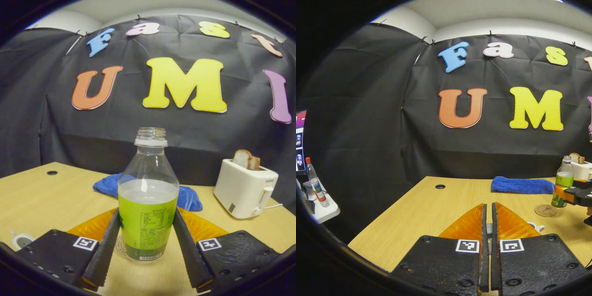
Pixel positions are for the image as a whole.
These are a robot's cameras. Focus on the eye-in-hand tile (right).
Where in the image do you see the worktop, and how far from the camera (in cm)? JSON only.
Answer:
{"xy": [421, 214], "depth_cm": 40.1}

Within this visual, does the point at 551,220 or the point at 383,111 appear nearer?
the point at 551,220

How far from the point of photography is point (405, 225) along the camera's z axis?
33.3 cm

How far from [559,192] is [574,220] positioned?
0.163m

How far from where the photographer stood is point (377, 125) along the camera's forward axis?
2.338 feet

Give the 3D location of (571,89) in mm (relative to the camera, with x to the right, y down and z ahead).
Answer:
(742, -453, 446)

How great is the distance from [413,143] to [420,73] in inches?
23.02

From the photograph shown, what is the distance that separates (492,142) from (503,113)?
198 millimetres

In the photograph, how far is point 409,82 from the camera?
85.6 centimetres

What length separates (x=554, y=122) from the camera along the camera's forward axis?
0.524 meters

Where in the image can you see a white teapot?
(535,226)

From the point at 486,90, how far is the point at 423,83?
0.446 meters

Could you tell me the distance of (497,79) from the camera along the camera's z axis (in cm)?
66.0

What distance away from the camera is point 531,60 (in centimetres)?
55.0

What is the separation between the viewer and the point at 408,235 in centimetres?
28.3

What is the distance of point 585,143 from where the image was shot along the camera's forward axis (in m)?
0.438

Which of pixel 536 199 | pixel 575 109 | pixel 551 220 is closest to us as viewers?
pixel 551 220

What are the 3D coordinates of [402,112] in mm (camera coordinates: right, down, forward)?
(-300, -267, 846)

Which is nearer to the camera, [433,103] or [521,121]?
[521,121]

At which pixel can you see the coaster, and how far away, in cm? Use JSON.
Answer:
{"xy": [545, 211], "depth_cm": 29.8}
